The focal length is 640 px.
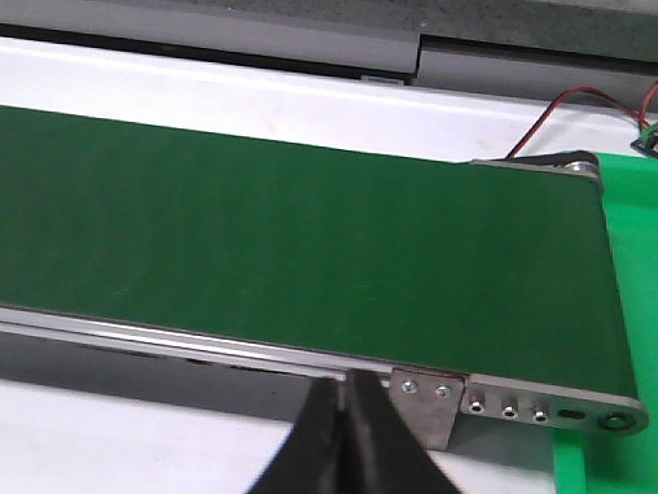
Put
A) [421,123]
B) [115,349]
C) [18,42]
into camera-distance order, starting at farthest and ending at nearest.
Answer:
[18,42]
[421,123]
[115,349]

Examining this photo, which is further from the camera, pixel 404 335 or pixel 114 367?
pixel 114 367

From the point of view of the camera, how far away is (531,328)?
0.305 m

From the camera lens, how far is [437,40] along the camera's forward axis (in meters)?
0.538

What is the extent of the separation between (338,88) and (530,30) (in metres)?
0.162

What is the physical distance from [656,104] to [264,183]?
0.364 metres

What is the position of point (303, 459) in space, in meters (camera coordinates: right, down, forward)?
(-0.003, 0.028, 0.083)

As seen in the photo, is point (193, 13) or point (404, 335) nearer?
point (404, 335)

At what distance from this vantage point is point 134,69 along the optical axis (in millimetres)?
564

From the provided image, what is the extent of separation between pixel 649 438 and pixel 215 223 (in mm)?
259

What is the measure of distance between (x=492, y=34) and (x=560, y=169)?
0.167 metres

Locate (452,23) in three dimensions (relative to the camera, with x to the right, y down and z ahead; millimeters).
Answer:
(97, -174, 500)

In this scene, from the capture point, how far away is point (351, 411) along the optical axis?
0.096 metres

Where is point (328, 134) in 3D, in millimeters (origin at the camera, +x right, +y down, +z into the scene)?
(0, -91, 513)

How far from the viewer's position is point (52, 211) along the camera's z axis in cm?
34.9

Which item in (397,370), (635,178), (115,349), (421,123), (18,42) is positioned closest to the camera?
(397,370)

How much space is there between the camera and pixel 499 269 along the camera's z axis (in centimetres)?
33.0

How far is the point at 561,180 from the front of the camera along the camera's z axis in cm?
37.7

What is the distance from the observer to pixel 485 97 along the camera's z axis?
1.806 feet

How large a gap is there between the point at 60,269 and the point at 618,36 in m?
0.423

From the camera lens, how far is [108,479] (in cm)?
32.2

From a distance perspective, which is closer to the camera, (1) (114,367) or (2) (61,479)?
(2) (61,479)

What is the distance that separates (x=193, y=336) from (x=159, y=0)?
346 millimetres
